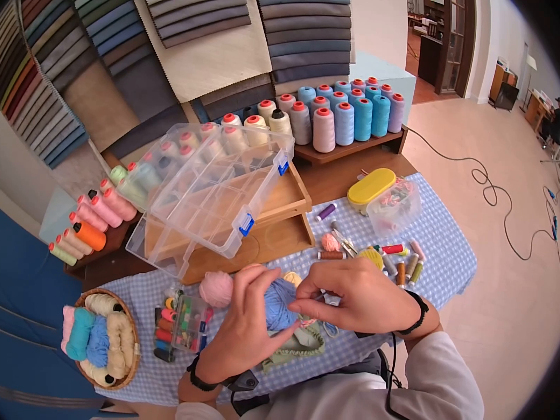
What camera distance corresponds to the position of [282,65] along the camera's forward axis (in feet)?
1.37

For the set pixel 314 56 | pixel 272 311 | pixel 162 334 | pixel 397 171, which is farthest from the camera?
pixel 397 171

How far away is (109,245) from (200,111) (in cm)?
44.0

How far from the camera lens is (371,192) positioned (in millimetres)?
483

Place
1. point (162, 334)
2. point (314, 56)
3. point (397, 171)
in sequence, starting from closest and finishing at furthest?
point (162, 334)
point (314, 56)
point (397, 171)

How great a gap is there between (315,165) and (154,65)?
1.597 feet

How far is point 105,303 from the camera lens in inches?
13.96

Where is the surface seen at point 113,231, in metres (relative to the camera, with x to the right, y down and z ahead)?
(-0.462, 0.059, 0.465)

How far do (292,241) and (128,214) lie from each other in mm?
425

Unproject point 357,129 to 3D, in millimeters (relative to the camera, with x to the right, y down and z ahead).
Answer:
(193, -196, 480)

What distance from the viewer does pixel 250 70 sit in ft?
1.31

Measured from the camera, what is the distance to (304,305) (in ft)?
0.65

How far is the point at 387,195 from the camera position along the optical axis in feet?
1.57

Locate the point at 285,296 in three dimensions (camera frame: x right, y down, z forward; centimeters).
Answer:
(0.8, 9.9, 23.4)

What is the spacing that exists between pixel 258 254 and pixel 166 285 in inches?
10.00

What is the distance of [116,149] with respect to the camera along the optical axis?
43.9 centimetres

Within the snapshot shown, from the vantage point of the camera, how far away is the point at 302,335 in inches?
12.05

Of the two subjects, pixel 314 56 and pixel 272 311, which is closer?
pixel 272 311

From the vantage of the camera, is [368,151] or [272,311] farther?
[368,151]

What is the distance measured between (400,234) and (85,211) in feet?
2.67

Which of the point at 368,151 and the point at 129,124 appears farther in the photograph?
the point at 368,151

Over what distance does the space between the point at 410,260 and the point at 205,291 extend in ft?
1.47

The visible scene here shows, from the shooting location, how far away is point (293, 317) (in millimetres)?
234
